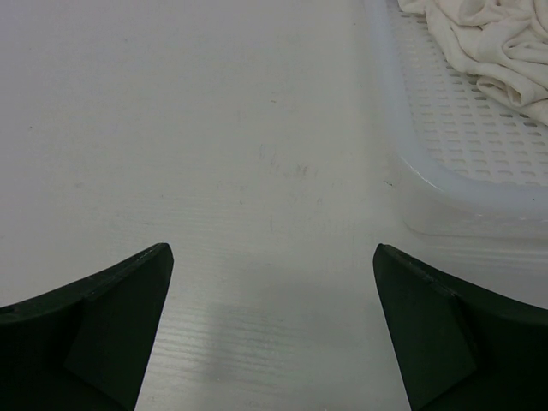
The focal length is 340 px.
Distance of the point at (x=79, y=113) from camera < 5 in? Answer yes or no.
No.
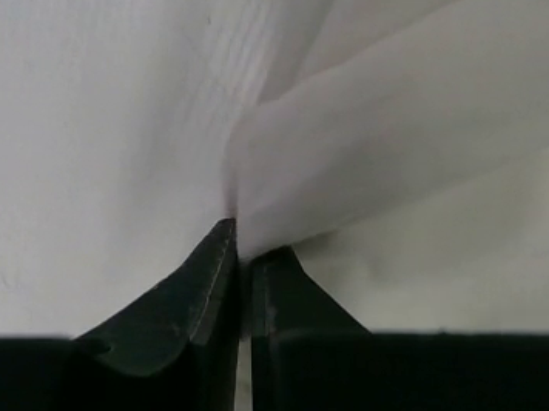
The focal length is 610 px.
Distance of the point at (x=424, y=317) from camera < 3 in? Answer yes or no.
No.
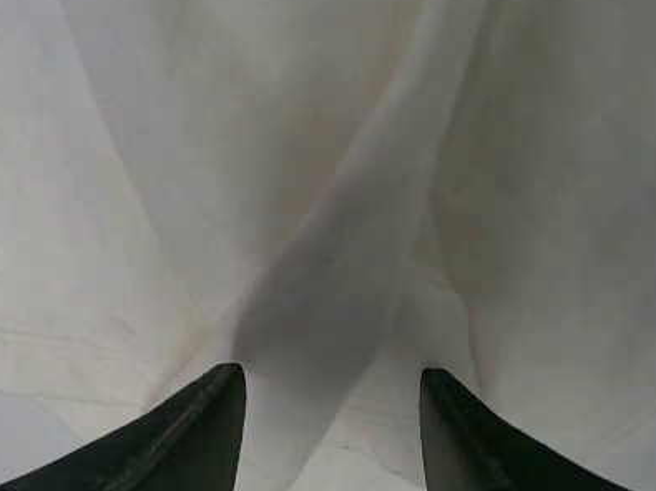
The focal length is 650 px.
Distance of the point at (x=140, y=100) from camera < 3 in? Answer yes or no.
No.
